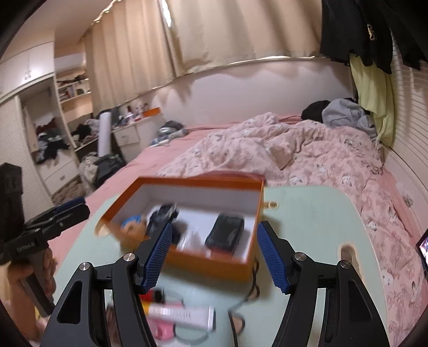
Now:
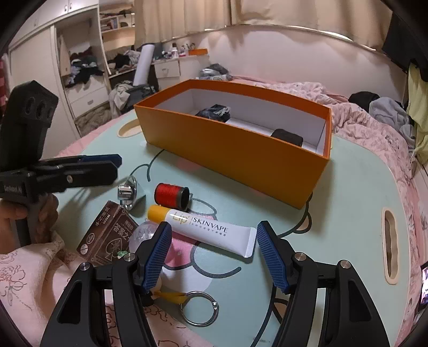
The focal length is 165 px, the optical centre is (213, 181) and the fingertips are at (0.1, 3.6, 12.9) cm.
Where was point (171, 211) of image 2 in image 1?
[151, 305]
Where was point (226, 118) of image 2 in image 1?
[175, 215]
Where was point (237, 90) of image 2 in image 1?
[181, 183]
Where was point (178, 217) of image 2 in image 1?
[157, 310]
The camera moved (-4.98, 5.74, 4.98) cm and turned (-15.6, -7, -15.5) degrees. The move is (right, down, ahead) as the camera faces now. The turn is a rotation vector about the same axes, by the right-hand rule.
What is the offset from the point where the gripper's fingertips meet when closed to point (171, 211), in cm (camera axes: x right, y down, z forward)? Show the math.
Match in image 1: (151, 305)
Lens distortion: too large to triangulate
Depth ≈ 13.6 cm
Right of the camera ≈ -3.6 cm
Down from the camera ≈ 2.6 cm
Offset = (right, down, depth) − fingertips = (-3.6, 2.6, 13.6) − (0.1, 3.6, 12.9) = (-3.7, -1.0, 0.7) cm
If I closed now, would that point be between the fingertips? maybe
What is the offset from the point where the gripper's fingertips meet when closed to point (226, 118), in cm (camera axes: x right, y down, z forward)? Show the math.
Match in image 1: (175, 215)
Lens distortion: too large to triangulate
Depth ≈ 21.2 cm
Right of the camera ≈ 1.8 cm
Down from the camera ≈ -8.6 cm
Offset = (right, down, depth) − fingertips = (1.8, -8.6, 21.2) − (0.1, 3.6, 12.9) = (1.7, -12.2, 8.3) cm
If I closed now, would that point be between the fingertips? no
